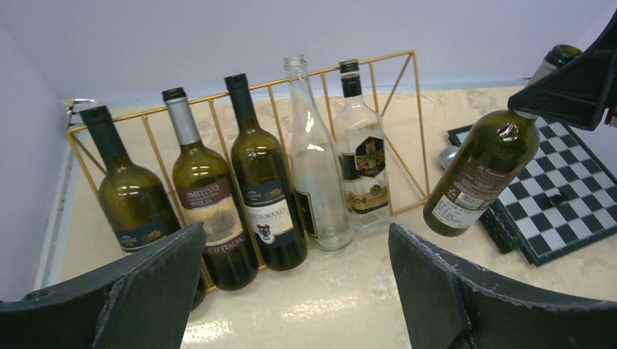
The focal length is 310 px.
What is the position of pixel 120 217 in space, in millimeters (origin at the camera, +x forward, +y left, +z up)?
(373, 232, -48)

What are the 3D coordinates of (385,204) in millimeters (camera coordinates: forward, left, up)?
(528, -121, -46)

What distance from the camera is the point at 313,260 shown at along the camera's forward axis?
538 mm

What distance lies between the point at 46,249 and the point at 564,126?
1101 mm

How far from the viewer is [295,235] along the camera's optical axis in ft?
1.534

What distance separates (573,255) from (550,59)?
0.501 m

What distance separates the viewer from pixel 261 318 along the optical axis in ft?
1.589

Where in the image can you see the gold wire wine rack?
(420,123)

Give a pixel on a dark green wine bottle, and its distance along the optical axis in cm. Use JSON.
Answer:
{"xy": [480, 171], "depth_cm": 36.9}

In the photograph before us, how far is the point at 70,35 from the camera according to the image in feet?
1.772

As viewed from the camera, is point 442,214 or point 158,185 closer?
point 158,185

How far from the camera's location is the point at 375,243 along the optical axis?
56.6 cm

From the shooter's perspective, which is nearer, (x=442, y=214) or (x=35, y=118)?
(x=442, y=214)

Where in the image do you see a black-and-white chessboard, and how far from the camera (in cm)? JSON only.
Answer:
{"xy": [575, 196], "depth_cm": 64.4}

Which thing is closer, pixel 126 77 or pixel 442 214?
pixel 442 214

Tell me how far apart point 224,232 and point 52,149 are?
0.431 metres

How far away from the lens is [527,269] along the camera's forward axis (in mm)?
575

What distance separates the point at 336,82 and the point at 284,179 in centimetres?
39.2

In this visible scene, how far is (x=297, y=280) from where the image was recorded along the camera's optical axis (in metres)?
0.519

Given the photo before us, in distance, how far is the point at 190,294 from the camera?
0.421ft
